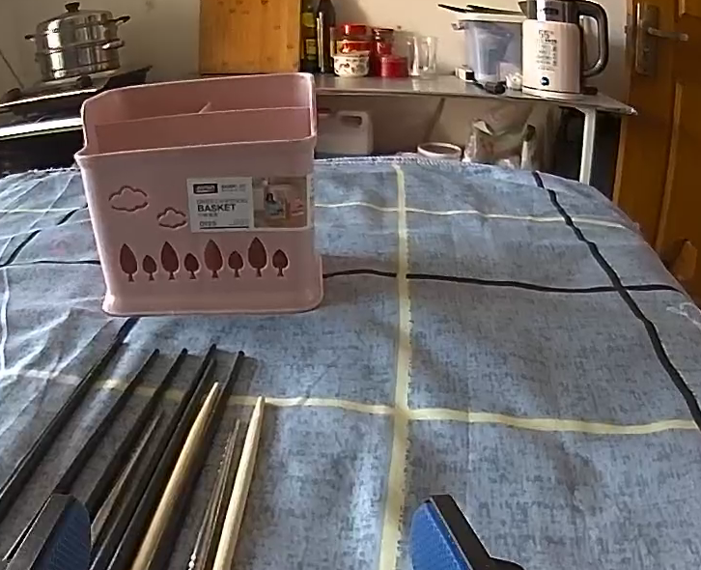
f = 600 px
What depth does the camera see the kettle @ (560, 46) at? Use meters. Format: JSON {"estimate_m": 1.206}
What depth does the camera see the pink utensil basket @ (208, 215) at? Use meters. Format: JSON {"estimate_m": 0.352}
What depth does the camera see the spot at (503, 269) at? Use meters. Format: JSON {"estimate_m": 0.435}
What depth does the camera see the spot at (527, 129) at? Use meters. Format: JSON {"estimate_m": 1.602}
